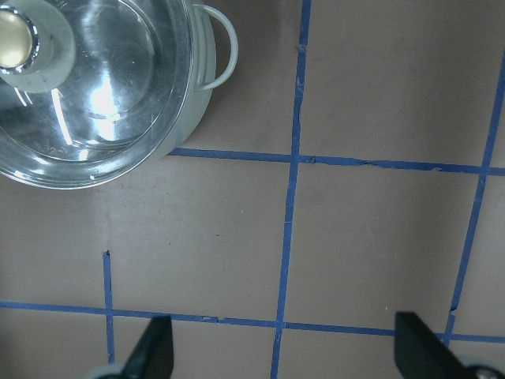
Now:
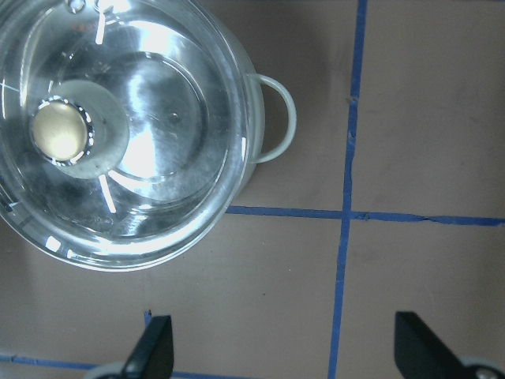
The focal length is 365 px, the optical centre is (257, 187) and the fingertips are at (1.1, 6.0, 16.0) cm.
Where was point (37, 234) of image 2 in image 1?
out of view
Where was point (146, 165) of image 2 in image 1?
[101, 102]
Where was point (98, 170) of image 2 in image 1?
[46, 85]
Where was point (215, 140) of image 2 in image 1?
[167, 75]
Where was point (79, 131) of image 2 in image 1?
[25, 41]
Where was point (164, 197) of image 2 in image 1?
[119, 134]
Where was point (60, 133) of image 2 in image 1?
[6, 40]
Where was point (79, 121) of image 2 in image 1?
[25, 32]
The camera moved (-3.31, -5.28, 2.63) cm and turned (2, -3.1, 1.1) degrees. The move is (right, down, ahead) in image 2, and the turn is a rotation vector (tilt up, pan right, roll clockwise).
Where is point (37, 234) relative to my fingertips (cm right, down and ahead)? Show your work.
Same point in image 1: out of view, so can't triangulate
Depth: about 31.7 cm
Right of the camera = (x - centre x) * depth / focal length = (37 - 257) * 31.7 / 365 = -19.1 cm
Down from the camera = (y - centre y) * depth / focal length = (234 - 187) * 31.7 / 365 = 4.1 cm
From the fingertips = (right, down, depth) - fingertips = (-19.1, 4.1, 31.7) - (1.1, 6.0, 16.0) = (-20.2, -1.9, 15.7) cm
Would closing now pinch that exact spot? no
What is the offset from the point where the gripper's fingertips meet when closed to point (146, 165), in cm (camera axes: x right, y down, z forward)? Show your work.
Same point in image 1: (101, 102)
Lens distortion: small
Without the rotation = (101, 102) rotated by (-2, 3.1, -1.1) degrees = (123, 120)
Parallax in y = 120 - 165 = -45 px
Pixels from centre = 120 - 187 = -67 px
Depth = (focal length * move down - pixels from centre * move ahead) / parallax = (365 * (-5.28) - (-67) * 2.63) / (-45) = (-1927.2 - (-176.21)) / (-45) = -1750.99 / (-45) = 38.9 cm
Right of the camera = (x - centre x) * depth / focal length = (146 - 257) * 38.9 / 365 = -11.8 cm
Down from the camera = (y - centre y) * depth / focal length = (165 - 187) * 38.9 / 365 = -2.3 cm
From the fingertips = (right, down, depth) - fingertips = (-11.8, -2.3, 38.9) - (1.1, 6.0, 16.0) = (-12.9, -8.3, 22.9) cm
Would closing now pinch that exact spot? no
